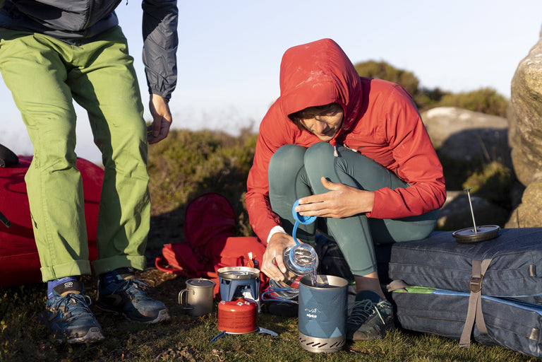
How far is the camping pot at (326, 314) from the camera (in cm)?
218.2
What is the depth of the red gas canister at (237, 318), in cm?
237.3
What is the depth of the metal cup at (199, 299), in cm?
277.1
